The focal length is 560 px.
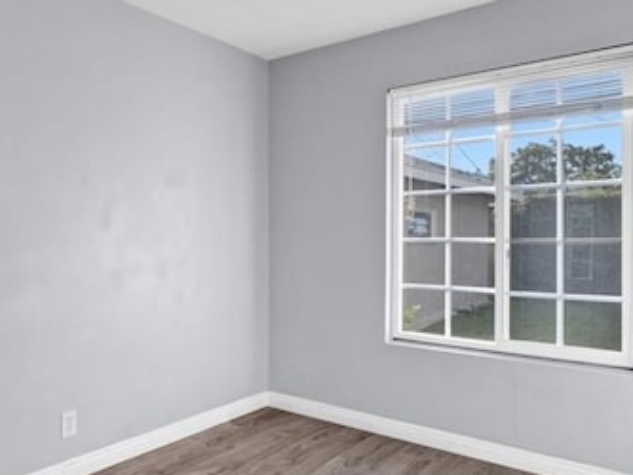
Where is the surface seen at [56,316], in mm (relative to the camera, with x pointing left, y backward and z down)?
(1343, -2696, 406)

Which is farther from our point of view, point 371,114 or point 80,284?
point 371,114

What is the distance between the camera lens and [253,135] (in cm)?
410

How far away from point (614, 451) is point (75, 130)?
3.19 m

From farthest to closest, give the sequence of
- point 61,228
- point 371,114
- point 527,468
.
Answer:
1. point 371,114
2. point 527,468
3. point 61,228

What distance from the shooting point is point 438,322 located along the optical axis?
369 cm

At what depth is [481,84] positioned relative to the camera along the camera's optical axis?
3.51m

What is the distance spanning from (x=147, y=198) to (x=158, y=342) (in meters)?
0.89

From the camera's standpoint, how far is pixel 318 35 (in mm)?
3763

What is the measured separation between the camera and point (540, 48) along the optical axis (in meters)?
3.23

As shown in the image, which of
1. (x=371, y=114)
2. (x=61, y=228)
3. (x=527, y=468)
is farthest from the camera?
(x=371, y=114)

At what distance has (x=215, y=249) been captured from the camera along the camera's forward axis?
377cm

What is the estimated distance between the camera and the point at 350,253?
3876mm

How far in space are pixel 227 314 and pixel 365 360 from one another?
38.9 inches

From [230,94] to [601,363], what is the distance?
275cm

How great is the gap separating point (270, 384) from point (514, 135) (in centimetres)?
239

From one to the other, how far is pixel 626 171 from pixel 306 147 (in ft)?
6.29

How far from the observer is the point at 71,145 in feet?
9.12

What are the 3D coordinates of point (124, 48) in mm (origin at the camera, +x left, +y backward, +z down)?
(1115, -3080, -1091)

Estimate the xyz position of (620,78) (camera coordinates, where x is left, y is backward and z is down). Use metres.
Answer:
(-1.53, -3.13, -0.82)

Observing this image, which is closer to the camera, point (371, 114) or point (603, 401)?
point (603, 401)

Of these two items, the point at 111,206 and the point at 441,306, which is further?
the point at 441,306

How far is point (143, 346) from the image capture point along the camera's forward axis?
320 centimetres
